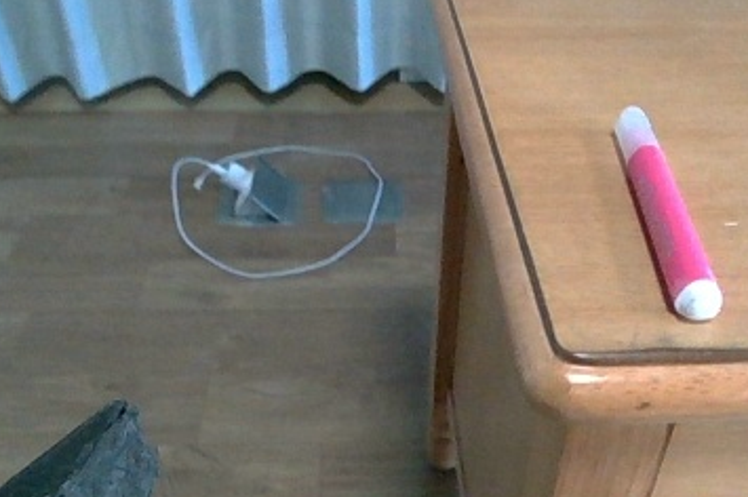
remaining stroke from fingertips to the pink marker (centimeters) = 15.6
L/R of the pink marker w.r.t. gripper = right
